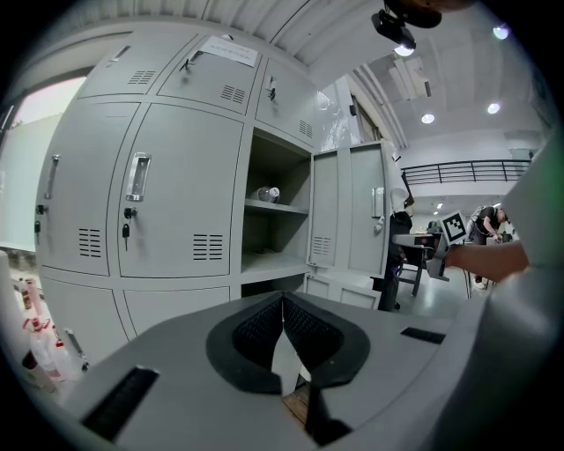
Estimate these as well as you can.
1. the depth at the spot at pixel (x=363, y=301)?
32.5 cm
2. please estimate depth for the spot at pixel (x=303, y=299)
9.4 cm
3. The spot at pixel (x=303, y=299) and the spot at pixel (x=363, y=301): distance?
36.2 cm
